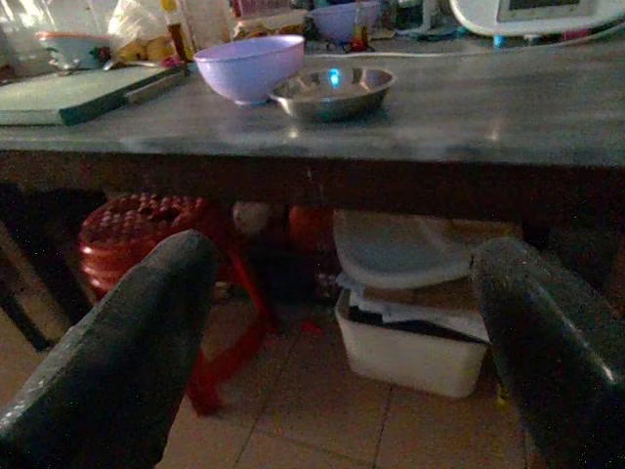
A string stretched from the lilac bowl at column 248, row 66 to the surface at column 68, row 336 would measure 43 cm.
A straight line from the surface at column 248, row 268 to the surface at column 158, row 27 would be 56 cm long.
Given the surface at column 158, row 27 and the lilac bowl at column 248, row 66, the farther one from the lens is the surface at column 158, row 27.
In camera coordinates, the surface at column 68, row 336 has a depth of 6 cm.
The z-distance from the camera to the surface at column 379, row 377 is 101 cm.
In the real scene, the surface at column 341, row 453 and the surface at column 416, row 324 are separated by 36 cm, point to point.
